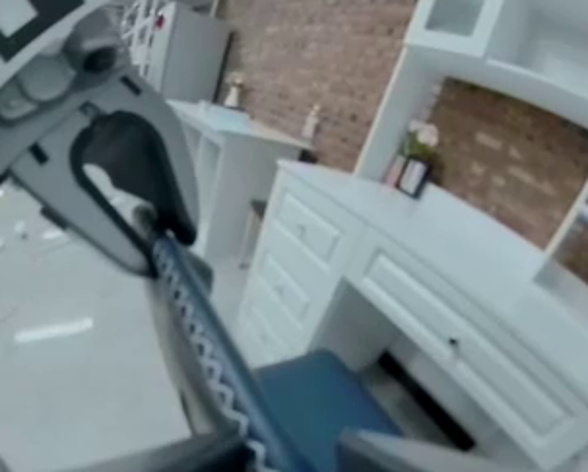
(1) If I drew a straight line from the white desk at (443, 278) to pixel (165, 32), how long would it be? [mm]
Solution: My estimate is 2827 mm.
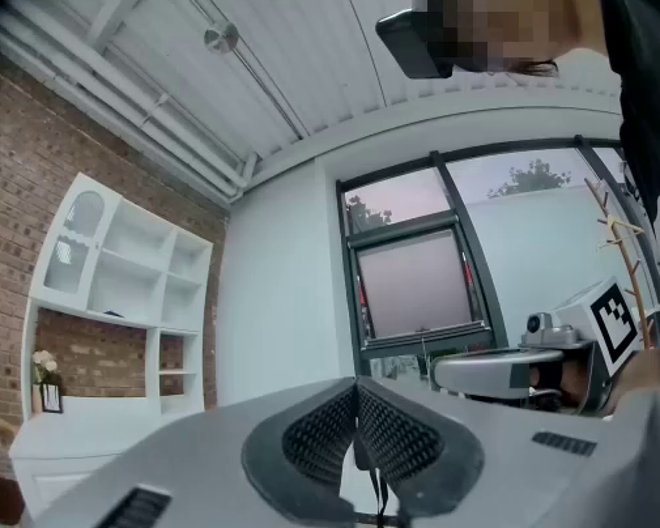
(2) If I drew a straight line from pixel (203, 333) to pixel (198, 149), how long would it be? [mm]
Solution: My estimate is 1416 mm.
